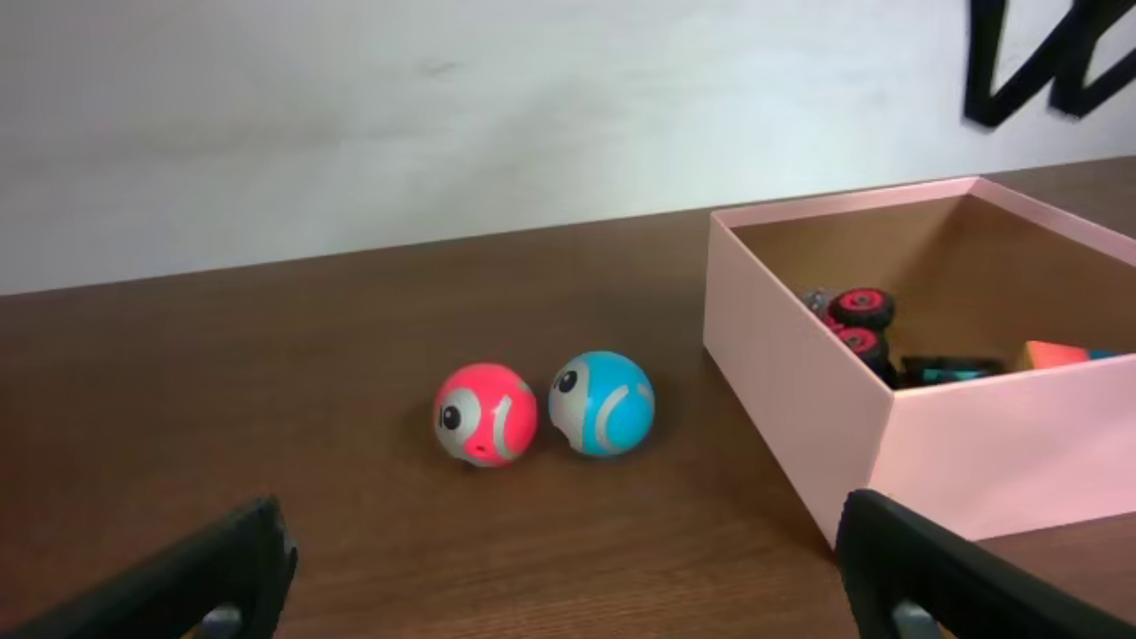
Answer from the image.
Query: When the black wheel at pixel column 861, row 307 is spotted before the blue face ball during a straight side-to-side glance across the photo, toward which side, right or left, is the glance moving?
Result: left
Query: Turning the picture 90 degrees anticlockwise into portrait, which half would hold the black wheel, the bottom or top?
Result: top
